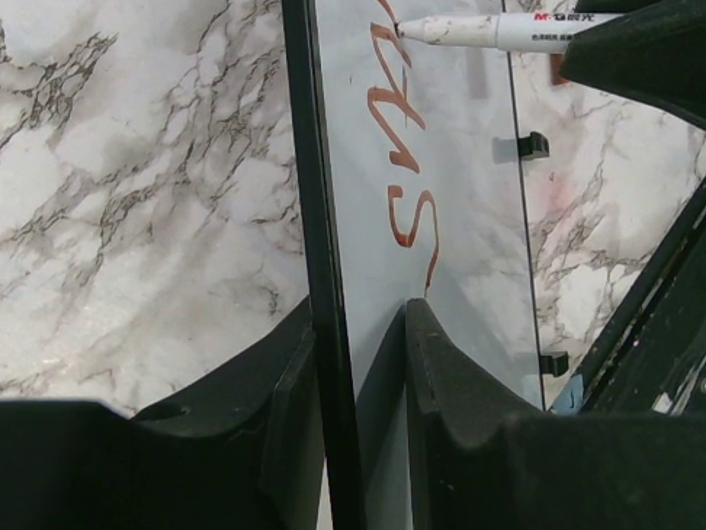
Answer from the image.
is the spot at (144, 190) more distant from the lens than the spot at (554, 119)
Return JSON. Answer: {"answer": false}
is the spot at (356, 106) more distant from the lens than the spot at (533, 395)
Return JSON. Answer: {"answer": false}
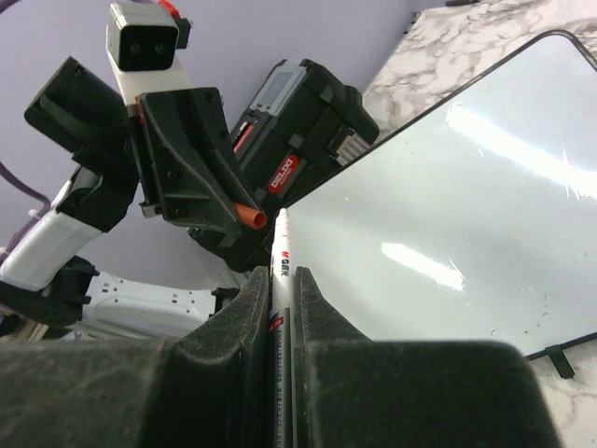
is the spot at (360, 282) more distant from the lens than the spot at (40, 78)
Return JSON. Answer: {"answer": false}
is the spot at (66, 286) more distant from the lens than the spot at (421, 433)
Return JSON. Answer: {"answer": true}
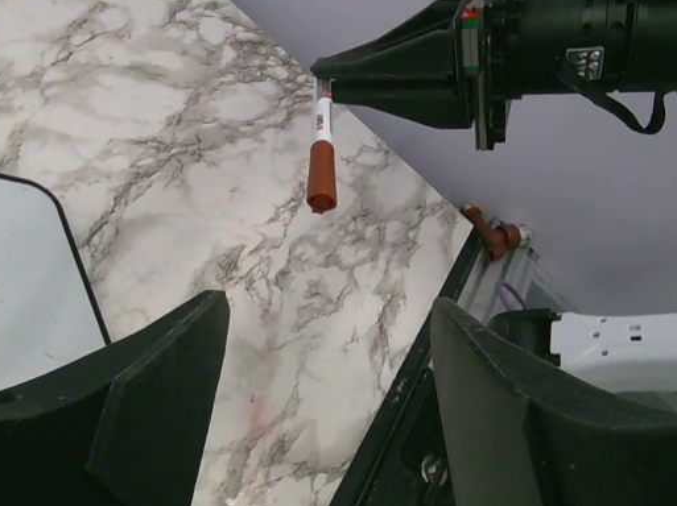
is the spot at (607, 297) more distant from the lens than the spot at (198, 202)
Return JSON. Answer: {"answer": true}
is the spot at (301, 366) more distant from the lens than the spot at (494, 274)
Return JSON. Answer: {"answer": false}
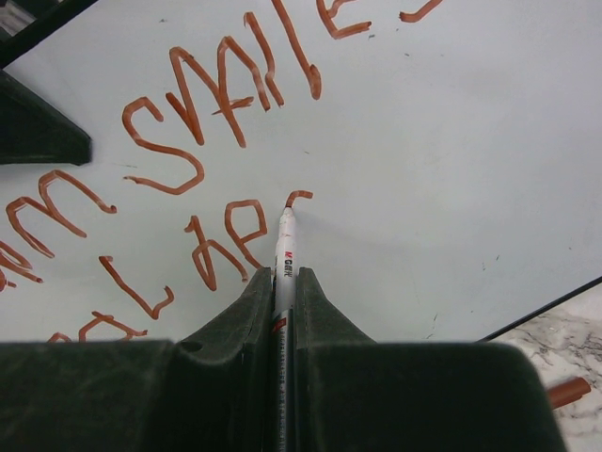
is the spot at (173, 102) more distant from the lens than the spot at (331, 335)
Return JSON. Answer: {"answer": true}
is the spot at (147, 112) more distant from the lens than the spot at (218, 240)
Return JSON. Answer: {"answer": false}
